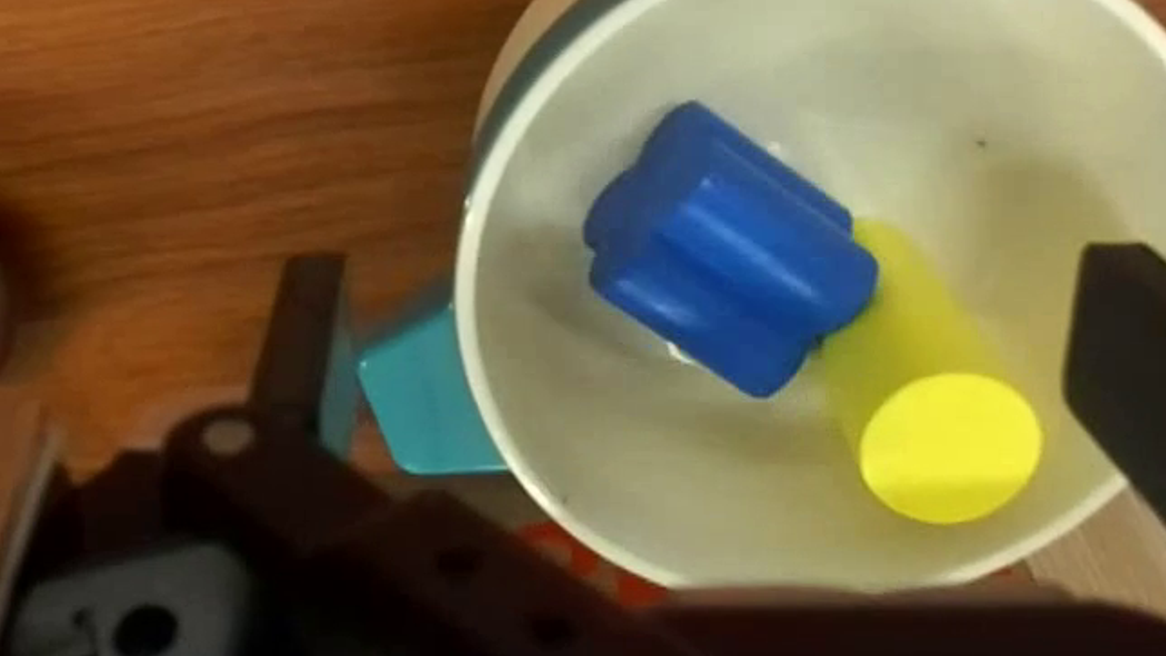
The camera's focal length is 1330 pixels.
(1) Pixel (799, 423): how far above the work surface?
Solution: 0.04 m
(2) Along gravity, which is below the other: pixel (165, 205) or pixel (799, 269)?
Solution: pixel (165, 205)
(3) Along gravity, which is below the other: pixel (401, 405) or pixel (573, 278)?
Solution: pixel (573, 278)
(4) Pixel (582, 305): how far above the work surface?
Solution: 0.03 m
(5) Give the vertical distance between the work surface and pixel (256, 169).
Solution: 0.00 m
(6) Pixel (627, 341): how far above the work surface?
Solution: 0.03 m
